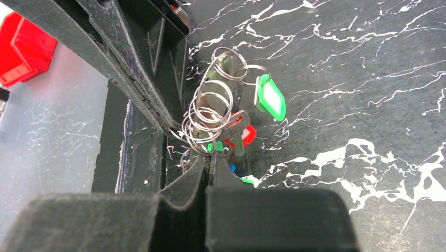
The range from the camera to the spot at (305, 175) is twenty-one centimetres.
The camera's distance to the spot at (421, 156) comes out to seventeen centimetres.
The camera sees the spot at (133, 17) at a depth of fifteen centimetres.
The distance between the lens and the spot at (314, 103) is twenty-three centimetres.
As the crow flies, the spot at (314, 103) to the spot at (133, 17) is seventeen centimetres.
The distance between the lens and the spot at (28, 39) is forty-nine centimetres.
